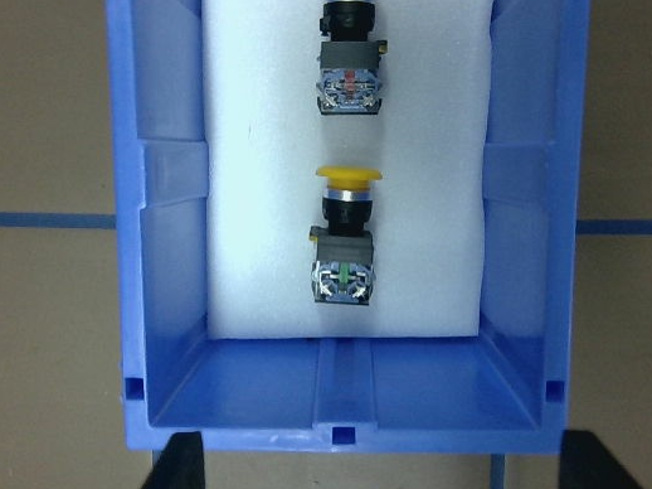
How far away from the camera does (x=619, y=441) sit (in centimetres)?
41.0

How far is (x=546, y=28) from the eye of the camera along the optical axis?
0.840 ft

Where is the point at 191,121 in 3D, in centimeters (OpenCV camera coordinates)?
(-7.6, -7.0, 33.4)

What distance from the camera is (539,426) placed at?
0.873ft

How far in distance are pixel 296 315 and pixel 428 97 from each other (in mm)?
159

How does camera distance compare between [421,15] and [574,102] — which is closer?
[574,102]

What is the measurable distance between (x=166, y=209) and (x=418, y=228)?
155 millimetres

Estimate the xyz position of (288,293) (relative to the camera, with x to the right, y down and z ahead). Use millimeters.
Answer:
(-23, 31, 372)

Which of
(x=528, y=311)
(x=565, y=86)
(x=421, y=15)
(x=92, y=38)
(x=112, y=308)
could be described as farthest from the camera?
(x=112, y=308)

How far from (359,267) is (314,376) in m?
0.066

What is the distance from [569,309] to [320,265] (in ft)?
0.458

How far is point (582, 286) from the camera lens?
1.291ft

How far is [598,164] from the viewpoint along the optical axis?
0.380 meters

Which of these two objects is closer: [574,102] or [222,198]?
[574,102]

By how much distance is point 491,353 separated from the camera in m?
0.339

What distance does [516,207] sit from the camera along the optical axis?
295 mm

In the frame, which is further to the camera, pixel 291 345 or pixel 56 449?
pixel 56 449

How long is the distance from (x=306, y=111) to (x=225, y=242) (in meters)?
0.096

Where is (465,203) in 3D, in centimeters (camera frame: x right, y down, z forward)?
(8.7, -2.6, 36.2)

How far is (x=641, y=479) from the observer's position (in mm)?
415

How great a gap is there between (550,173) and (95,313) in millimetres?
309

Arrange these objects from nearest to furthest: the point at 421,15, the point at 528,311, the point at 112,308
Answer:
the point at 528,311
the point at 421,15
the point at 112,308

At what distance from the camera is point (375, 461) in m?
0.417
